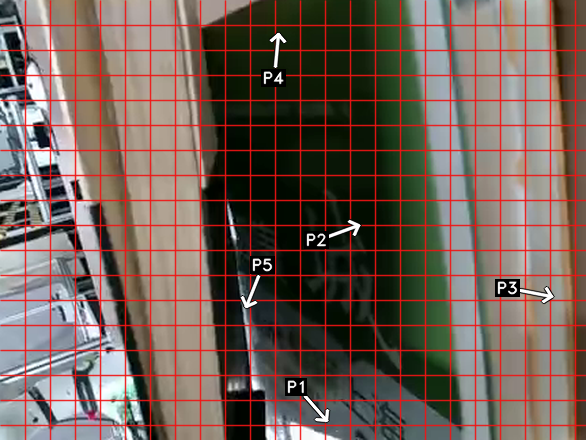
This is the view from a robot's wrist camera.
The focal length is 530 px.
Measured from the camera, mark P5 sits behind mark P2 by 11 cm.
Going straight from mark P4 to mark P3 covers 10 cm.
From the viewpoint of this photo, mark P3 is 14 cm away.
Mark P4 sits 16 cm from the camera.
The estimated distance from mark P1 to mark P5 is 7 cm.
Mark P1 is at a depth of 21 cm.
